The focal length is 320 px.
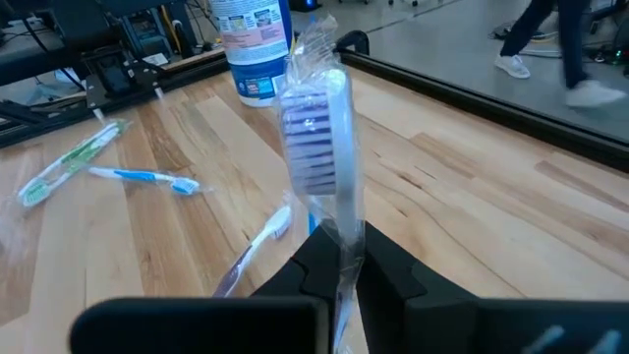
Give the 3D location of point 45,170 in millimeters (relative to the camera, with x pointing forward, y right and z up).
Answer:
(420, -356, 10)

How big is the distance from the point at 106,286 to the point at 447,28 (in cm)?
381.2

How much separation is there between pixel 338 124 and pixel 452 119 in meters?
0.36

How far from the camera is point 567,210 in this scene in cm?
26.3

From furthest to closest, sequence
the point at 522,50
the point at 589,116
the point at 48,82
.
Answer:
1. the point at 522,50
2. the point at 589,116
3. the point at 48,82

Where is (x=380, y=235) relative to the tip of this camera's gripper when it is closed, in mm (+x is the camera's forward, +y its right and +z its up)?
(-19, 8, 2)

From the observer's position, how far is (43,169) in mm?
448

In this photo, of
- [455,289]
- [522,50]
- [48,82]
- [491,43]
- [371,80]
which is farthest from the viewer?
[491,43]

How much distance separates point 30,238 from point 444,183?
431 mm

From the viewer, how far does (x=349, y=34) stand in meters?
0.60

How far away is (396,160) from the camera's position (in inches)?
13.74

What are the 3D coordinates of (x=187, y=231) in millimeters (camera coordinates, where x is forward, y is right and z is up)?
(310, -124, -52)

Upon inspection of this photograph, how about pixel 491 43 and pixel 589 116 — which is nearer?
pixel 589 116

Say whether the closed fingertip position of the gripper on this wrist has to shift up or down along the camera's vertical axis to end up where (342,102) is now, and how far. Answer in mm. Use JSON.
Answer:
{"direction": "up", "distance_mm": 36}

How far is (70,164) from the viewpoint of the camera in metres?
0.43

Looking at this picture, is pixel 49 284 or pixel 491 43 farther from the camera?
pixel 491 43

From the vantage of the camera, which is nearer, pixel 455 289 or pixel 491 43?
pixel 455 289

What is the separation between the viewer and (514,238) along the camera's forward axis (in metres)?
0.25

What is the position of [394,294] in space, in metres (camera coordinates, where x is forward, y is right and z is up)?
(0.063, 0.016, -0.023)

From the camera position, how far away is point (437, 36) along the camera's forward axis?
3160 mm

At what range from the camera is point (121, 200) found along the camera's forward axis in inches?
14.37

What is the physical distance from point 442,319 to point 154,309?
3.7 centimetres

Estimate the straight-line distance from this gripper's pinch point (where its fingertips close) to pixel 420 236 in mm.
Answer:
177

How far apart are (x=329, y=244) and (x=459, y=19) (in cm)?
414.6

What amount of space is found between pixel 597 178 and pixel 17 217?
0.61m

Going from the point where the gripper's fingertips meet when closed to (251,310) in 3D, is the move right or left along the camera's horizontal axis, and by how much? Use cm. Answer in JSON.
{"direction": "left", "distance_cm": 1.7}

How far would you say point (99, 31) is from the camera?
0.51m
